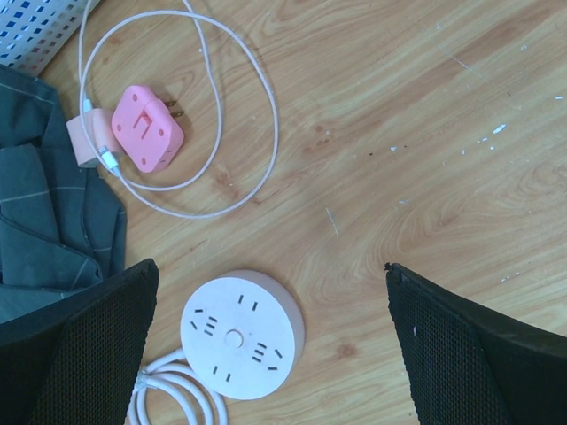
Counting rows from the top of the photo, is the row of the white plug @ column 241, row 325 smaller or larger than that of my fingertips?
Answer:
Larger.
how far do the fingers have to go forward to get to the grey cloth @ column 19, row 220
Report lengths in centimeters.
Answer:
Approx. 11 centimeters.
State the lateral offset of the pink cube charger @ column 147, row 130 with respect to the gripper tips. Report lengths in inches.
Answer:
Left 4 inches.
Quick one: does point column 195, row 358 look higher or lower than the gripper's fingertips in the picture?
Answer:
Lower.
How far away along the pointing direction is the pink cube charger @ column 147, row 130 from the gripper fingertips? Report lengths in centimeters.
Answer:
Approx. 18 centimeters.
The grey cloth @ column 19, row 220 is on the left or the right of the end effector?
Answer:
Left.
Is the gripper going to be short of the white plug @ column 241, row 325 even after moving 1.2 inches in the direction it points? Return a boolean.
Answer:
True
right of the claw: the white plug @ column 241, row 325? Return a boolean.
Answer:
False
